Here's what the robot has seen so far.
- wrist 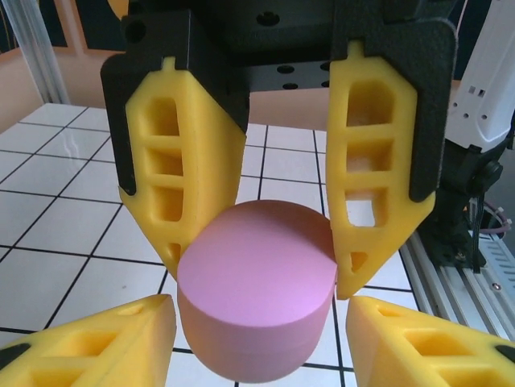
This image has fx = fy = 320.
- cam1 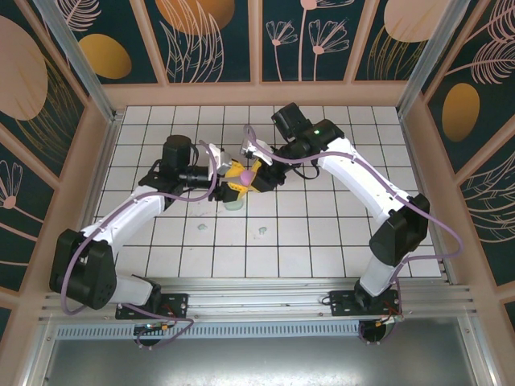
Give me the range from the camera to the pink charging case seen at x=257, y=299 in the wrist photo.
7.2 centimeters or so.
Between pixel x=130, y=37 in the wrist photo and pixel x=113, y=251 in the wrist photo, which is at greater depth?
Pixel x=113, y=251 in the wrist photo.
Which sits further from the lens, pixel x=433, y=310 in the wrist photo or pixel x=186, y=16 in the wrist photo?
Farther: pixel x=433, y=310 in the wrist photo
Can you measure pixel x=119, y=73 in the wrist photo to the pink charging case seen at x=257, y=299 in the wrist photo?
My estimate is 6.8 centimeters.
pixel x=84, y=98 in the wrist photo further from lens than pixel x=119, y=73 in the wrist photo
Yes
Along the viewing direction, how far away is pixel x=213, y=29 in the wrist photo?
Roughly 9.3 centimeters from the viewpoint.
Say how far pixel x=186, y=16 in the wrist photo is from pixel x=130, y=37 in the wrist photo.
Roughly 1.7 centimeters.
